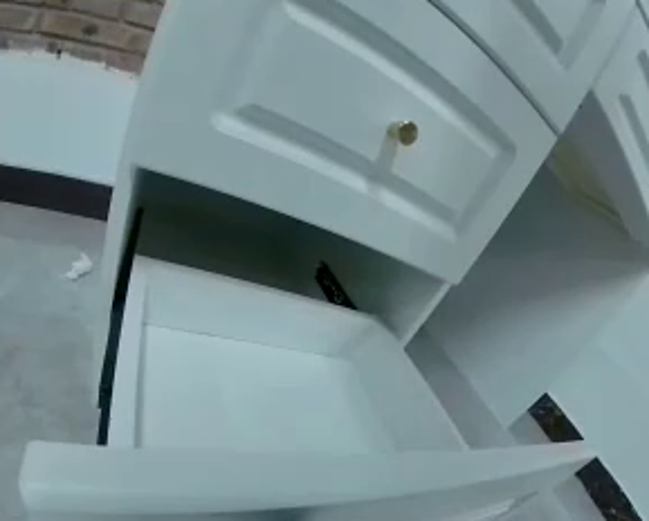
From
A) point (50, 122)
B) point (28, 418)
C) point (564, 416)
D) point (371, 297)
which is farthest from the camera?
point (564, 416)

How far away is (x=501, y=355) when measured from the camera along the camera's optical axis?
0.922 metres

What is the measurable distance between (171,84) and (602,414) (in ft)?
4.214

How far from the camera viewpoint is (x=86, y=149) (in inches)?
28.59

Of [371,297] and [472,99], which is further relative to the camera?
[371,297]

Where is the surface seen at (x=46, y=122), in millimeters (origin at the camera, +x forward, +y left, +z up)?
(664, 620, 368)

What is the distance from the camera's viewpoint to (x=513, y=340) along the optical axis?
91.0 cm

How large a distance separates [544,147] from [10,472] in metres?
0.695

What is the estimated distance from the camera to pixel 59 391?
33.8 cm

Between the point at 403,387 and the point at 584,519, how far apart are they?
2.881ft

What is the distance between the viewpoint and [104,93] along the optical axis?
0.712 m

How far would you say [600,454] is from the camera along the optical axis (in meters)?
0.788

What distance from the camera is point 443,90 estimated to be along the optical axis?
313mm

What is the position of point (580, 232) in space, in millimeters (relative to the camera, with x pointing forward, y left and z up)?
(845, -685, 114)

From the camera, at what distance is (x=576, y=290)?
0.814 meters

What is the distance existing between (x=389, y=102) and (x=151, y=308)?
0.996 ft

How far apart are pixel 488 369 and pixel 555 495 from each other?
0.407 m

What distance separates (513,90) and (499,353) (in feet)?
2.651

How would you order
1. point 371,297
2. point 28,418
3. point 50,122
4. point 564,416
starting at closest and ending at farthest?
1. point 28,418
2. point 371,297
3. point 50,122
4. point 564,416

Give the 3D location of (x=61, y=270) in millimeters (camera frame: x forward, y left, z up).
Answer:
(554, 496, 11)

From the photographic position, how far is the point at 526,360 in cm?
86.0

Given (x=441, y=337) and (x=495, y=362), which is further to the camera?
(x=441, y=337)

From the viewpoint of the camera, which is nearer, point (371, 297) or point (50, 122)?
point (371, 297)
